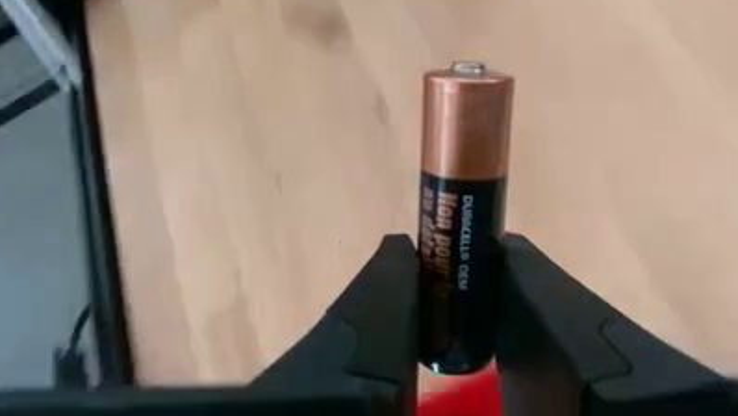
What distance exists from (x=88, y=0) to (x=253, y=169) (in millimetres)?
302

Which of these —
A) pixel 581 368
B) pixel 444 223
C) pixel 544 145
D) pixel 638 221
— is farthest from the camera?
pixel 544 145

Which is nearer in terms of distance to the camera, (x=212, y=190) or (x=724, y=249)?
(x=724, y=249)

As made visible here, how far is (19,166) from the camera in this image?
187.3 cm

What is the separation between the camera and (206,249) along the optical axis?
445mm

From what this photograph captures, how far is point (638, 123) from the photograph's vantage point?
356 millimetres

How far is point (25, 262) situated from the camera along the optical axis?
1727mm

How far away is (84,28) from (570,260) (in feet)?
1.654

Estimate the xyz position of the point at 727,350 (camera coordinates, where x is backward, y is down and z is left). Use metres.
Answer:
(-0.304, 0.072, -0.183)

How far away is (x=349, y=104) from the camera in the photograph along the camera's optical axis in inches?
17.28

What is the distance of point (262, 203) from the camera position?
1.443ft

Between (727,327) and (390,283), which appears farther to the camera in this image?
(727,327)

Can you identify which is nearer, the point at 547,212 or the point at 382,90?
the point at 547,212

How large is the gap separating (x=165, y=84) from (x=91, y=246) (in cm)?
14.5

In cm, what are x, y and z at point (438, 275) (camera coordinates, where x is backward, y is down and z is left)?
(-9.4, 1.0, -1.1)

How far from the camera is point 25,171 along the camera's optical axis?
72.90 inches

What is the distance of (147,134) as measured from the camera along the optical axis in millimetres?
506

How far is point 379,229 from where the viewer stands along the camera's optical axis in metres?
0.399

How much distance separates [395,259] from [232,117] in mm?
408

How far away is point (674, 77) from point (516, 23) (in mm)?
111

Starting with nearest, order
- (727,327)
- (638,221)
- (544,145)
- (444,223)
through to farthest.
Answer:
(444,223), (727,327), (638,221), (544,145)

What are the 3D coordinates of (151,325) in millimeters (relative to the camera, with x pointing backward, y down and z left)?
(-444, 83, 154)

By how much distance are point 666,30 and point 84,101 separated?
0.479 m
